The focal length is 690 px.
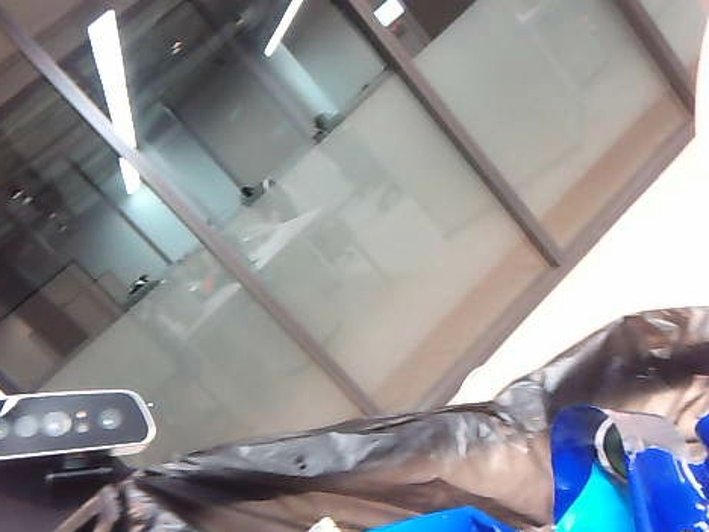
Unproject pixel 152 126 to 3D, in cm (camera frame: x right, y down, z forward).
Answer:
(-81.7, -56.3, 284.9)

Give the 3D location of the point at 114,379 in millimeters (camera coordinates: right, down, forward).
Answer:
(-879, 418, 2555)

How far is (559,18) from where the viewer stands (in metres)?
3.026

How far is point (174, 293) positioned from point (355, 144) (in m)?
0.919

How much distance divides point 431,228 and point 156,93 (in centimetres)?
125.8

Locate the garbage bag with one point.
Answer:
(385, 456)

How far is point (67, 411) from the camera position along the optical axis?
27.4 cm

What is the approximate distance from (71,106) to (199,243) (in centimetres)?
69.8

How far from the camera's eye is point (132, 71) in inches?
113.53

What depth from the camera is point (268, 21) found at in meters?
3.010

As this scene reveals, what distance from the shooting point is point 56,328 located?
2805 millimetres

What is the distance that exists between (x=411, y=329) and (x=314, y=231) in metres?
0.569

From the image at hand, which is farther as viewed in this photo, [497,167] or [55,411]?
[497,167]

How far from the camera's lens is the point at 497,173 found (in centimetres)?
289.8

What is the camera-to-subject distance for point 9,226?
9.576 feet

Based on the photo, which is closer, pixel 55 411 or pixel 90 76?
pixel 55 411

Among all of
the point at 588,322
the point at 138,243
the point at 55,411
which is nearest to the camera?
the point at 55,411

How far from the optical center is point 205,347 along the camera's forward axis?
8.658 ft
